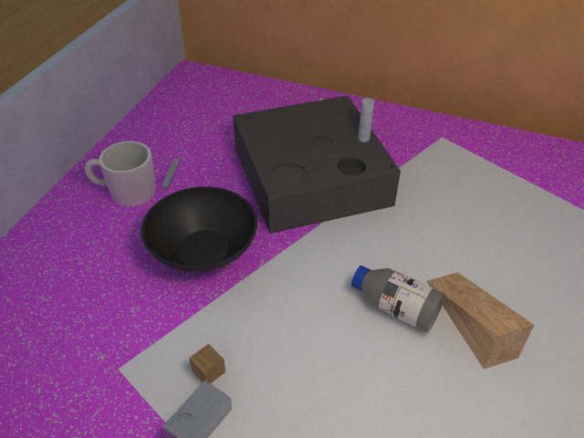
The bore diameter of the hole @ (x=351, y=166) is 41 mm.
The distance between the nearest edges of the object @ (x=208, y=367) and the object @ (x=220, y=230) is 99 mm.
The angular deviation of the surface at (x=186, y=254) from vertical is 90°.
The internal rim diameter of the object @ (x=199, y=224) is 146 mm.
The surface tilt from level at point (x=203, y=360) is 0°.
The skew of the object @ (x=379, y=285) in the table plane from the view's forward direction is 58°.
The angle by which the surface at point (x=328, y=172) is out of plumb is 90°.
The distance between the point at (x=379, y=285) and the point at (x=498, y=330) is 146 mm.
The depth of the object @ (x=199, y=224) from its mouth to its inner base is 47 mm.
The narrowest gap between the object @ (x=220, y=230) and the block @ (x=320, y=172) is 21 mm.
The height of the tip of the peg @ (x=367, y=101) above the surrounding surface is 66 mm.
